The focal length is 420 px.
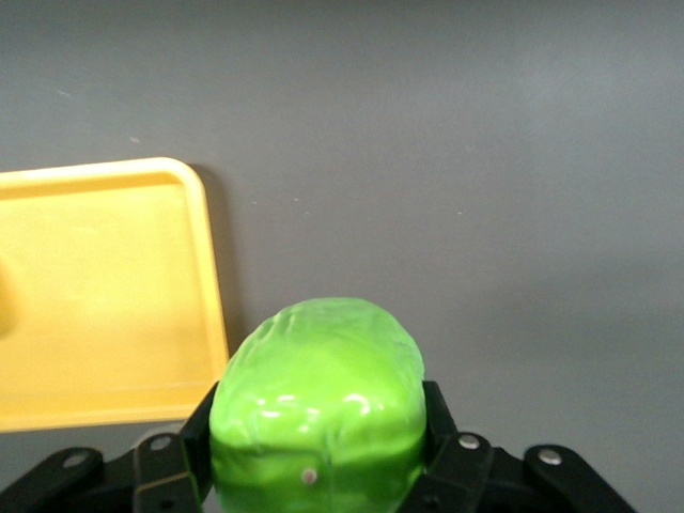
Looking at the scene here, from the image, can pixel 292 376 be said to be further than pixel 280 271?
No

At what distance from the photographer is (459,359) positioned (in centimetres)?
44.3

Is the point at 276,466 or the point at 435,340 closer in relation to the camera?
the point at 276,466

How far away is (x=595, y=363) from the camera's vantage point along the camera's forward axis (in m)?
0.440

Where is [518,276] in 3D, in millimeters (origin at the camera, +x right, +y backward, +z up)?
(181, -428, -19)

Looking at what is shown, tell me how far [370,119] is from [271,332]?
12.75 inches

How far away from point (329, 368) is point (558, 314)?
15.49 inches

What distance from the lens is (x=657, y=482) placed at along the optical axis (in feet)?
1.506

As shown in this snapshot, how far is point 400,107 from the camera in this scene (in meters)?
0.405

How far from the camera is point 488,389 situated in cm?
44.7

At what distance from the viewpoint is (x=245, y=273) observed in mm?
434

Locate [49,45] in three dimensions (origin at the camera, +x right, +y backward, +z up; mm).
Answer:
(-291, -405, 210)

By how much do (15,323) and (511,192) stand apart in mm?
547

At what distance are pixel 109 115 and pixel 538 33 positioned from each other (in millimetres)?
429

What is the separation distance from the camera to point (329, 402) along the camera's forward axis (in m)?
0.108

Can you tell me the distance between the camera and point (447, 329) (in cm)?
43.8
